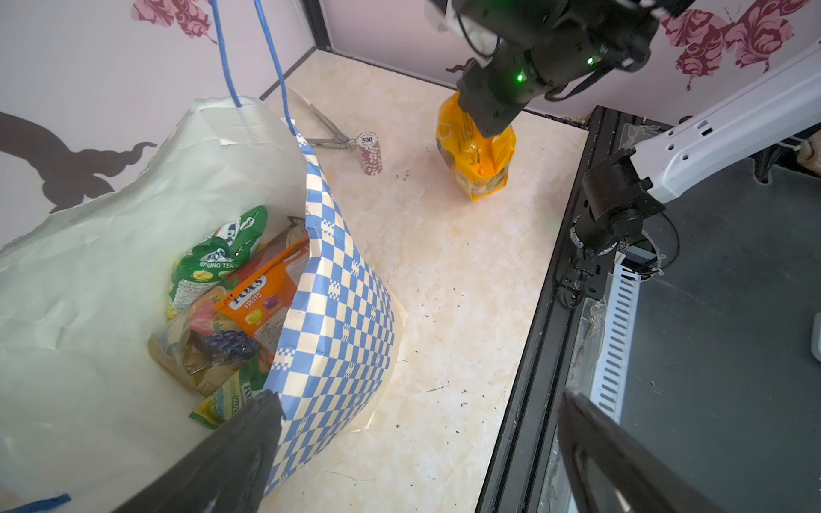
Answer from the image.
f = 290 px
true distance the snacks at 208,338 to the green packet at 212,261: 7.9 centimetres
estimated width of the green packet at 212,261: 5.1 centimetres
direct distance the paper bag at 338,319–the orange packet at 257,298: 14.5 centimetres
